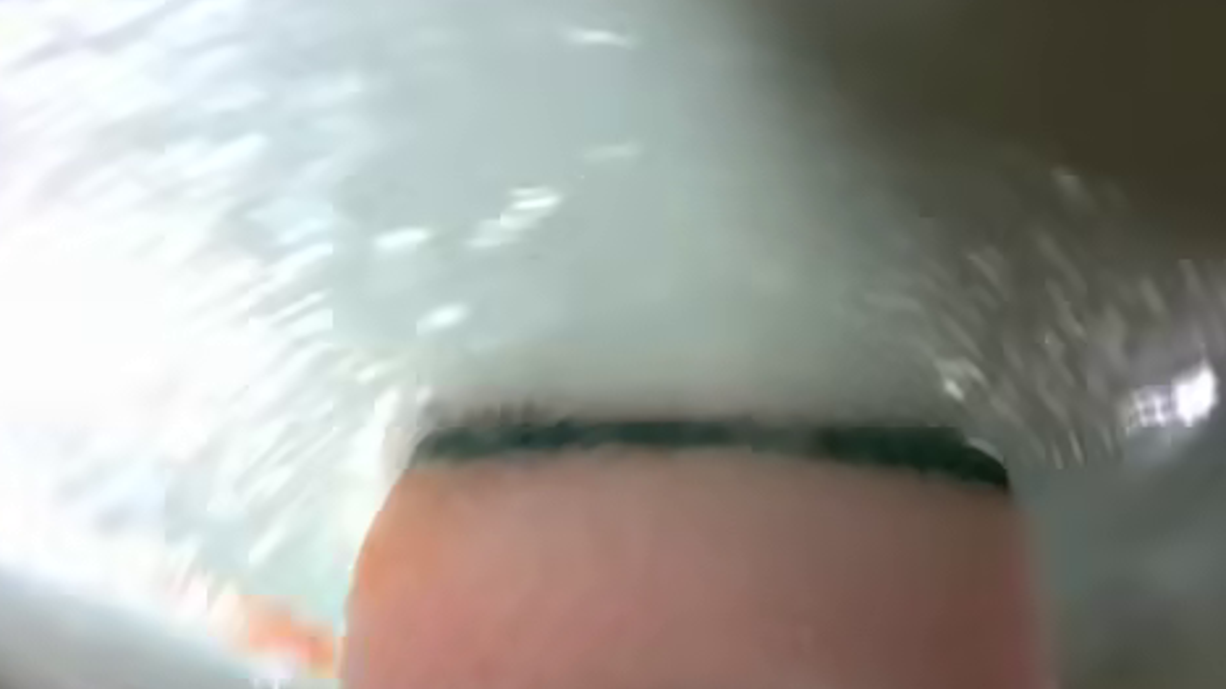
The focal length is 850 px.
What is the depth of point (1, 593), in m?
0.08
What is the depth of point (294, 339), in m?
0.07
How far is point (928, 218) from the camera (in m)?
0.07
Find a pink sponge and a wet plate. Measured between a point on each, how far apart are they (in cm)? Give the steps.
Pink sponge: at (695, 632), depth ≈ 7.8 cm
Wet plate: at (357, 239), depth ≈ 6.6 cm
Offset in the image plane ≈ 4.3 cm
Depth offset = 7.8 − 6.6 = 1.2 cm
Straight-line distance = √(offset in the image plane² + depth offset²) = √(4.3² + 1.2²) = 4.5 cm
